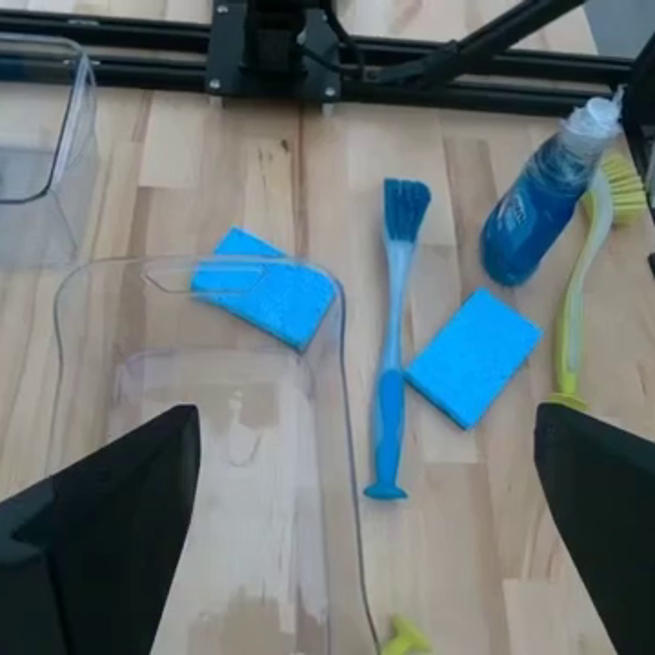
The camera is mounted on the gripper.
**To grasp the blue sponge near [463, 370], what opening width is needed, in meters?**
Approximately 0.063 m.

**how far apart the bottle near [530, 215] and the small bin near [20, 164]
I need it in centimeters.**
Roughly 42.4 cm.

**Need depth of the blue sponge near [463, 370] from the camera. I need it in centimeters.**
Estimated at 44.4 cm.

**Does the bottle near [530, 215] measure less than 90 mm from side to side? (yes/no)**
yes

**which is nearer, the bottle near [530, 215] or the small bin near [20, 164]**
The bottle.

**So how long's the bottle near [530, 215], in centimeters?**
About 16.4 cm, I think.

